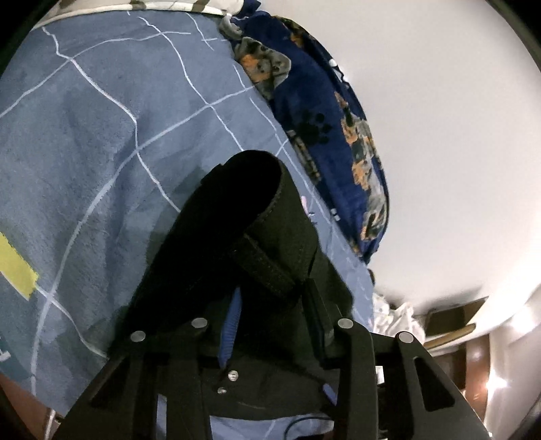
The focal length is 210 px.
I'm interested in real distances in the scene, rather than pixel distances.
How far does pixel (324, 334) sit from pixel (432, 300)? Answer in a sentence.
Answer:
The distance from pixel (432, 300) to pixel (324, 334) is 1.678 metres.
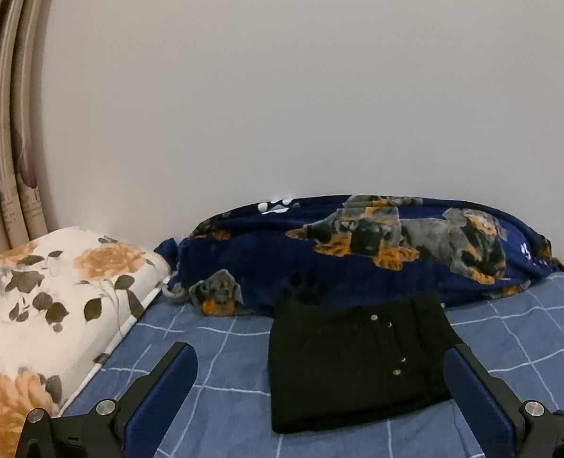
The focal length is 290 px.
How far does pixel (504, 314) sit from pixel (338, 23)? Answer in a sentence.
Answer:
The distance from pixel (338, 23) to pixel (504, 314) is 0.671 metres.
